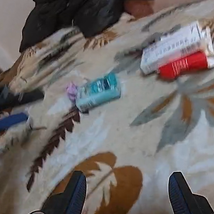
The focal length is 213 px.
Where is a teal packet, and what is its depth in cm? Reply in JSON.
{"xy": [99, 91], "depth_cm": 33.1}
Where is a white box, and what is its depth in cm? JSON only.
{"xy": [173, 47], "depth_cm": 28.5}
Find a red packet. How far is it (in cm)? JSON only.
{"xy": [182, 65], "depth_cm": 27.4}
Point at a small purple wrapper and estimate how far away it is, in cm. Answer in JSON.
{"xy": [71, 89], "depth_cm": 36.5}
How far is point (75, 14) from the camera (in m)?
0.582
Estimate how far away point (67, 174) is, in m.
0.262
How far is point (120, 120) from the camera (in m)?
0.294
